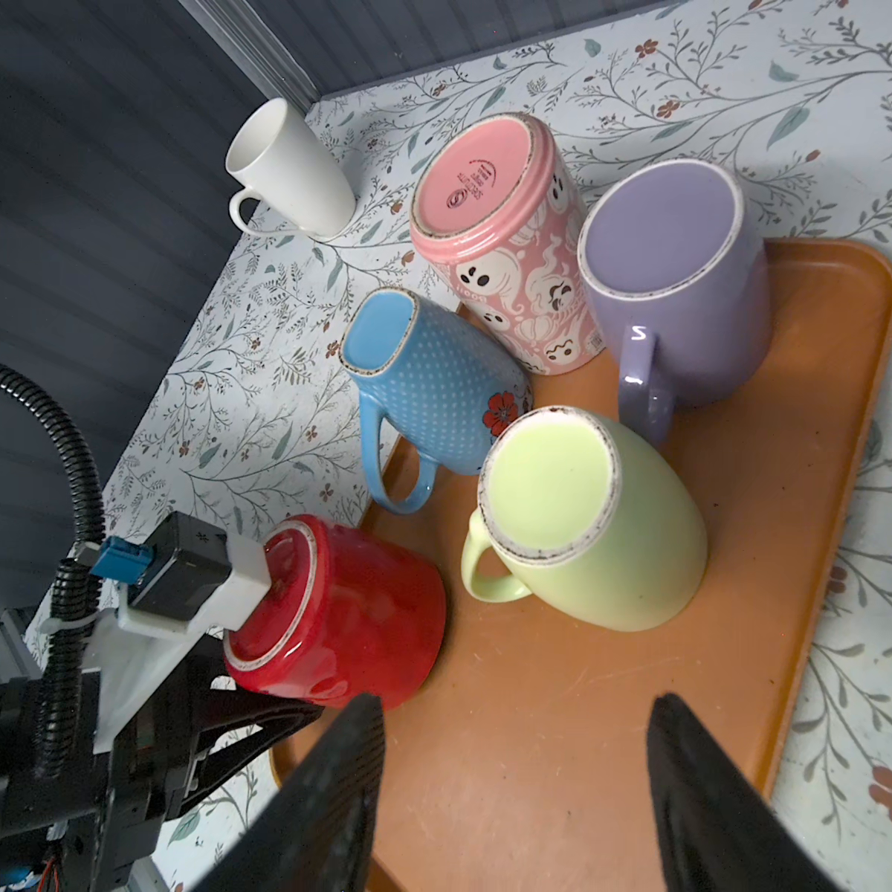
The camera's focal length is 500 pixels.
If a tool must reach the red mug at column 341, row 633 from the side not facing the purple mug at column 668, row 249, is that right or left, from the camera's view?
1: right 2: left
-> 2
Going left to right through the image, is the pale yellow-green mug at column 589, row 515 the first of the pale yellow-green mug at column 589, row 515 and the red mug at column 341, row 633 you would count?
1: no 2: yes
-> 1
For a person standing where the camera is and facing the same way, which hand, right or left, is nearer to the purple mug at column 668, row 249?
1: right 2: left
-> 1
